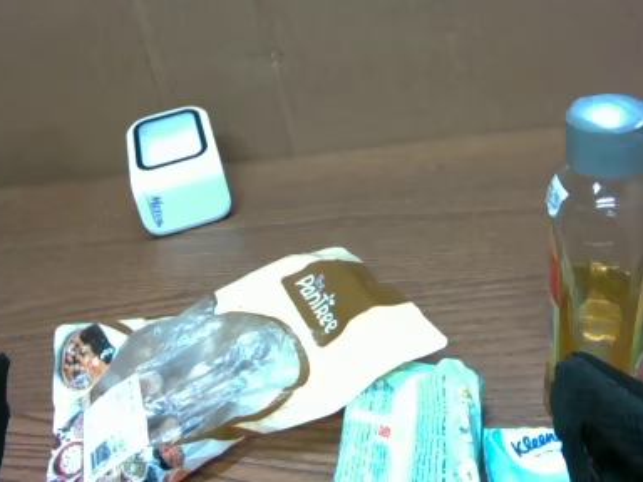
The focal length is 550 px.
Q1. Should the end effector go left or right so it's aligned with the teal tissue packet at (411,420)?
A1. right

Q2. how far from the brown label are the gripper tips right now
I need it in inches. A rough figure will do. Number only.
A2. 10

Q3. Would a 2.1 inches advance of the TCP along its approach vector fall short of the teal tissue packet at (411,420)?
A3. Yes

